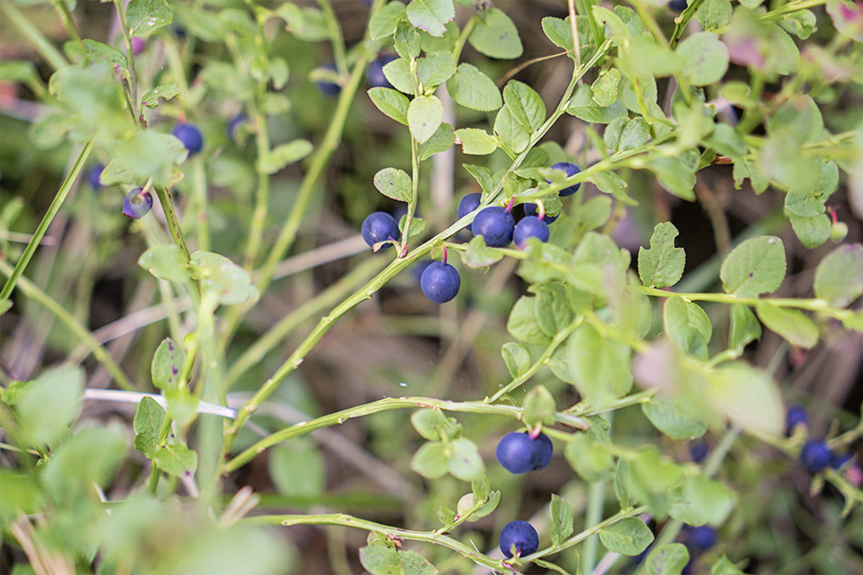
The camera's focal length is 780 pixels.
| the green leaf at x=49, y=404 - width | 1 cm |
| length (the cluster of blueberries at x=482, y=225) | 4 cm |
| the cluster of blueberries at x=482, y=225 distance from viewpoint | 15 cm |
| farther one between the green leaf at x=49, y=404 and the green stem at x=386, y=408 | the green stem |
